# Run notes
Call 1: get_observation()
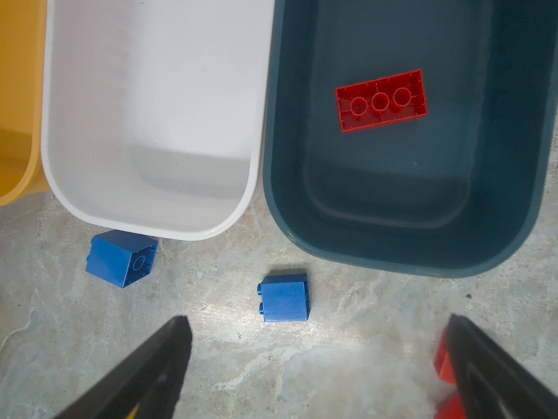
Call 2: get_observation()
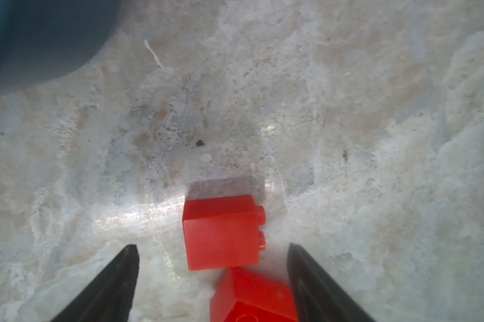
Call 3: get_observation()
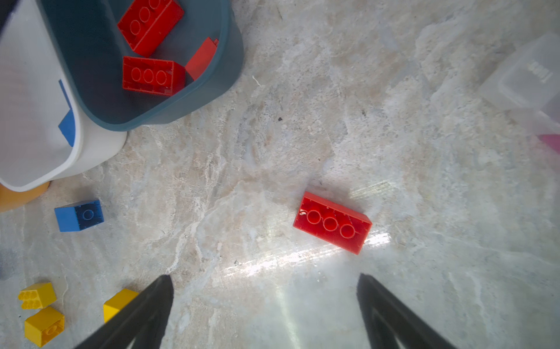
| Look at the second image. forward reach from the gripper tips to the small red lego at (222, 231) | 12 mm. |
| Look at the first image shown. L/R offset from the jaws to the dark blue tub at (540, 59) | Right: 131 mm. |
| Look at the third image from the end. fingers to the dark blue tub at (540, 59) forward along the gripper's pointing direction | 107 mm. |
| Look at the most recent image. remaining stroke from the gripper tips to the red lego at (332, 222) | 85 mm. |
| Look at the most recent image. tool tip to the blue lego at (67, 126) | 317 mm. |
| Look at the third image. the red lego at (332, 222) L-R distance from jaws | Right: 65 mm. |
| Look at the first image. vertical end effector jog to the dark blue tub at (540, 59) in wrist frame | Up: 73 mm. |
